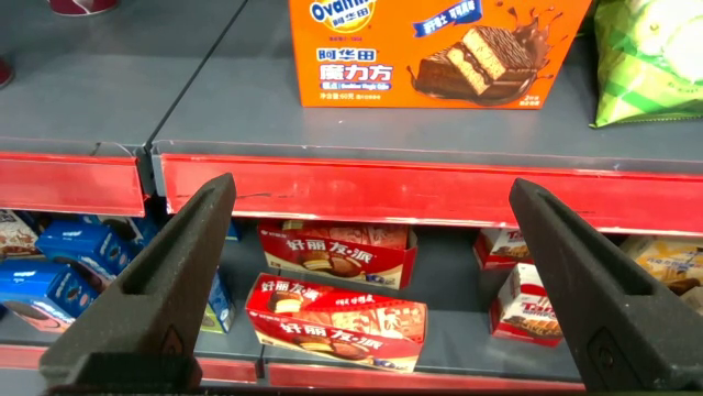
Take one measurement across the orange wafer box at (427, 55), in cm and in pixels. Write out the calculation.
True size ≈ 17.8 cm
Endpoints: (294, 55), (565, 55)
Size in the image = 565 - 294 = 271 px
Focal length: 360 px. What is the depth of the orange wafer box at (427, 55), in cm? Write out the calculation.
Distance = focal length · true size / size in the image = 360 · 17.8 / 271 = 23.6 cm
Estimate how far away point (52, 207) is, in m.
0.253
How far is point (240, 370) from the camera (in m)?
0.562
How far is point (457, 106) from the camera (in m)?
0.266
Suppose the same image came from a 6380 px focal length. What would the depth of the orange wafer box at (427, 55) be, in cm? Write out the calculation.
Distance = focal length · true size / size in the image = 6380 · 17.8 / 271 = 419.1 cm
